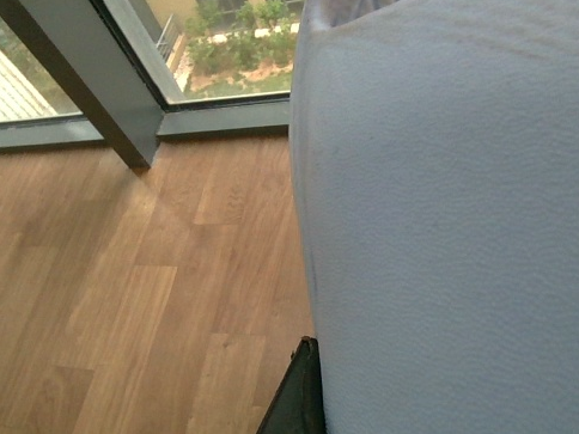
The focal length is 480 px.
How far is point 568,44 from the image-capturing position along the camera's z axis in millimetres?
108

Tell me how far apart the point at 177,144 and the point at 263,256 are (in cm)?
45.9

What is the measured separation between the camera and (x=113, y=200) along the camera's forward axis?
1196mm

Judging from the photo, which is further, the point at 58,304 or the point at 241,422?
the point at 58,304

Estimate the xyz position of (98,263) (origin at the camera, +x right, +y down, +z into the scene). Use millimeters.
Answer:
(-439, 108, 1088)

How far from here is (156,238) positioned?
3.537 ft

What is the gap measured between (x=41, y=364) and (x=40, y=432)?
14.5 centimetres

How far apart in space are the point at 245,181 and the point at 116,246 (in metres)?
0.337

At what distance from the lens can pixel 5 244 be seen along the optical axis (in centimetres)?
122.1

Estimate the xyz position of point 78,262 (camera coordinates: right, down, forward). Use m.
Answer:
(-0.497, 0.107, 1.110)

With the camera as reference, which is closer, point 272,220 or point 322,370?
point 322,370

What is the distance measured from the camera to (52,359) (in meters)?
0.973

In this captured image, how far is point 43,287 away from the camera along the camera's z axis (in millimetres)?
1098

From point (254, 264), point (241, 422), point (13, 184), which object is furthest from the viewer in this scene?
point (13, 184)

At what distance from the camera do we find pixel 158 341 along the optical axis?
3.034 feet

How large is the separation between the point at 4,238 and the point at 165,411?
72.8 cm

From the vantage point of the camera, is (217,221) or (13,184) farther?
(13,184)

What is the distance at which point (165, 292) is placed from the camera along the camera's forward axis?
3.233ft

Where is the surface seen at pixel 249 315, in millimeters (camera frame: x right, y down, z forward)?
(-76, 187, 898)

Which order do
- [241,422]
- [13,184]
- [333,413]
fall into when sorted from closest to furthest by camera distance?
[333,413] < [241,422] < [13,184]

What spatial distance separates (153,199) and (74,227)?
221mm

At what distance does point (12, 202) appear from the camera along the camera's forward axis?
1315 millimetres

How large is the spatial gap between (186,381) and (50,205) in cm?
68.6
